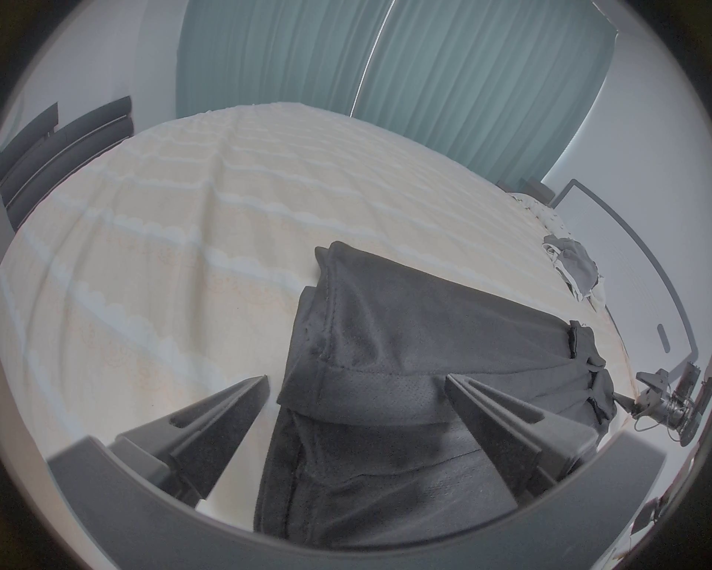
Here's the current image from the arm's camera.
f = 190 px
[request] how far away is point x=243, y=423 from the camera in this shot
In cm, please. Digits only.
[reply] 6.3
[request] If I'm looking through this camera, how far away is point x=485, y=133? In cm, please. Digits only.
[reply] 103.5
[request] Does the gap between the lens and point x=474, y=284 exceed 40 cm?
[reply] No.
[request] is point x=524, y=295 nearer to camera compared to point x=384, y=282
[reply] No.
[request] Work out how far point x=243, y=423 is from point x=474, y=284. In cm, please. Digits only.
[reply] 24.3
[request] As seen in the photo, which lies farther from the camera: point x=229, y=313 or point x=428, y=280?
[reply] point x=428, y=280
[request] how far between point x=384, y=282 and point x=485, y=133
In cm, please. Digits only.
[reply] 174.8
